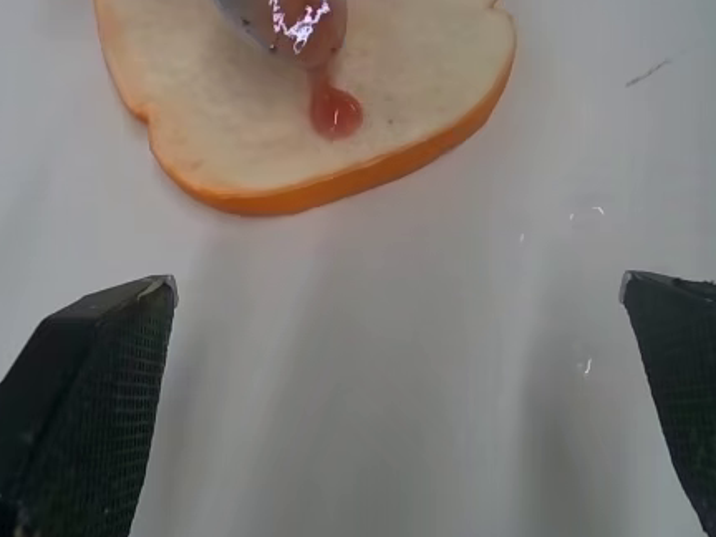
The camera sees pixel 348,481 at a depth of 0.140 m.
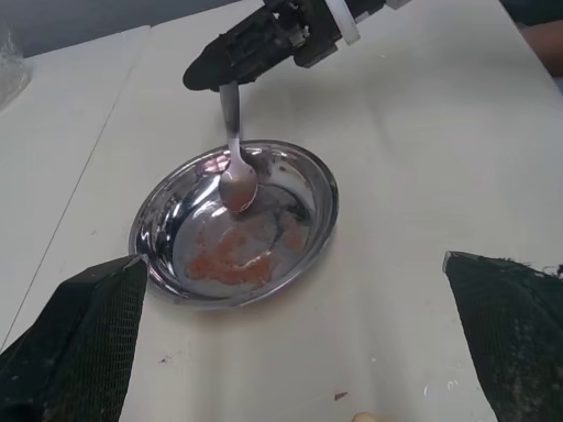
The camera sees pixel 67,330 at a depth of 0.063 m.
